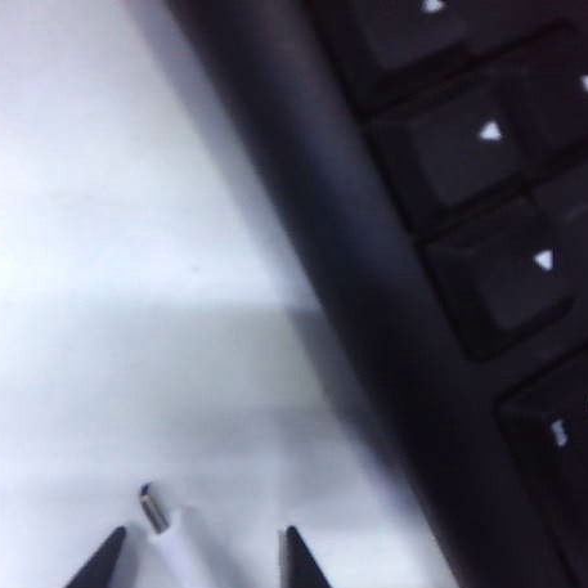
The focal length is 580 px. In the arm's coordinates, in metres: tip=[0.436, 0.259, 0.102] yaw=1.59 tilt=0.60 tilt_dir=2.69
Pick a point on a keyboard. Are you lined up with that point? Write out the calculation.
Keyboard: pixel (459, 257)
Where the gripper would land, going straight down: (197, 516)
Offset right in the picture ≈ 0.032 m
Offset up in the picture ≈ 0.045 m
Picture right, in the arm's axes = (cos(yaw), sin(yaw)) = (cos(1.59), sin(1.59)) = (-0.019, 1.000)
Picture up, in the arm's axes = (-sin(yaw), cos(yaw)) = (-1.000, -0.019)
Move = offset right * picture right + offset up * picture up = 0.032 * (-0.019, 1.000) + 0.045 * (-1.000, -0.019) = (-0.046, 0.031) m
New position = tip + move = (0.436, 0.259) + (-0.046, 0.031) = (0.390, 0.290) m
Length of the move = sqrt((-0.046)^2 + 0.031^2) = 0.055 m
Lined up (within 0.02 m)? 0.055 >= 0.02, so no
